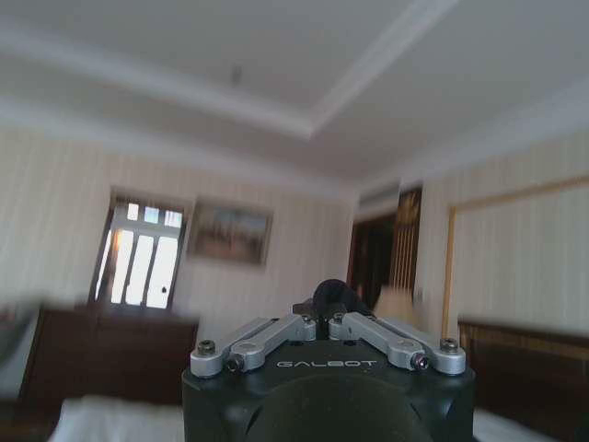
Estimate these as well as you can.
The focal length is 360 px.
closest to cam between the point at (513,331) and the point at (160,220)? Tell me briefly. The point at (513,331) is in front.
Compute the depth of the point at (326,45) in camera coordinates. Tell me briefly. That's 2.03 meters.
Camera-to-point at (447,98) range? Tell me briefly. That's 2.18 meters.
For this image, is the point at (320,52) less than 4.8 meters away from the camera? Yes
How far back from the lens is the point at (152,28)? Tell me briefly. Approximately 2.06 meters.
